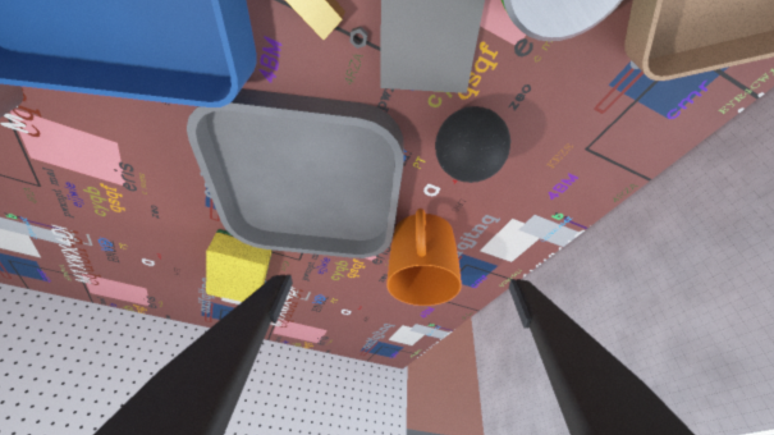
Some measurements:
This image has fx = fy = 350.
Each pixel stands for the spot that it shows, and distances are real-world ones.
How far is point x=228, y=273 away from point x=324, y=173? 8.4 in.
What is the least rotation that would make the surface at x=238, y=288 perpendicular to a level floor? 90 deg.
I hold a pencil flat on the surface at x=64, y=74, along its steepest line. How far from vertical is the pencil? 0 deg.
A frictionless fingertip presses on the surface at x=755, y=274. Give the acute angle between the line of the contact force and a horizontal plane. 0 deg.
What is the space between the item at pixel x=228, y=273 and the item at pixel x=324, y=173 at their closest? 0.7 in.
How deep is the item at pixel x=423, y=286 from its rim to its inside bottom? 3.1 in.
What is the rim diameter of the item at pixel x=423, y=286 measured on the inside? 3.3 in.
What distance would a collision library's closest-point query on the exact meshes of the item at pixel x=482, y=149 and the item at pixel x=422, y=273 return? 2.3 in.
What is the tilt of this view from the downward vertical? 46 deg.
